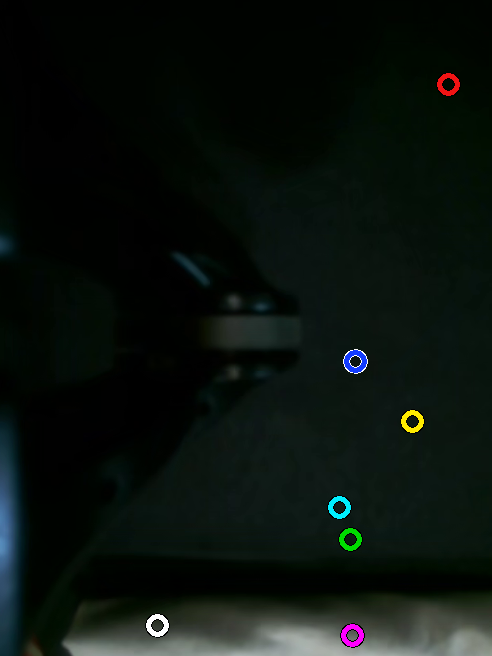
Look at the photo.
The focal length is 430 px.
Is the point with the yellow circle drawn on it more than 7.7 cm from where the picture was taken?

Yes.

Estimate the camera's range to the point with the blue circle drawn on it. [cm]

16.5 cm.

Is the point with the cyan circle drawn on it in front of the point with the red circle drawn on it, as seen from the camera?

No.

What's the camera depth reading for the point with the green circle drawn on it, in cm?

19.2 cm.

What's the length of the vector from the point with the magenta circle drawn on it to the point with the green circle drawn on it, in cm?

4.2 cm.

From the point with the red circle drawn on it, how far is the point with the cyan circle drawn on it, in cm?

16.5 cm.

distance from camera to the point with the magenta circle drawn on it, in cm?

19.0 cm.

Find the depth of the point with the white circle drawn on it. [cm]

19.1 cm.

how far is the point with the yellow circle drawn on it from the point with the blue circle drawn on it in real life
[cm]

3.6 cm.

